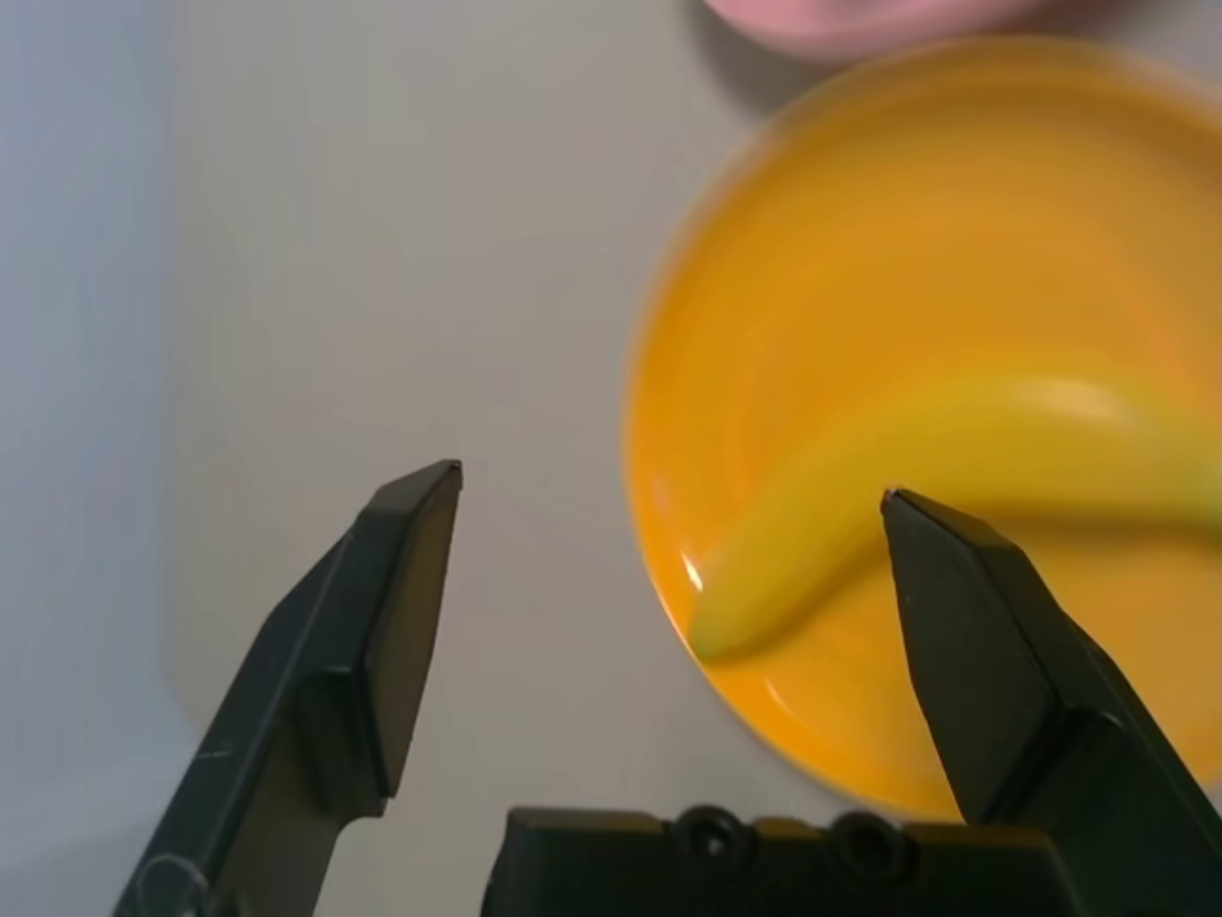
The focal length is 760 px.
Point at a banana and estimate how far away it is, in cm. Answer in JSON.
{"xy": [1024, 447], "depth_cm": 17.1}
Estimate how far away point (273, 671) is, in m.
0.078
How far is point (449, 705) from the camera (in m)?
0.376
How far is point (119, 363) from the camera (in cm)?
50.3
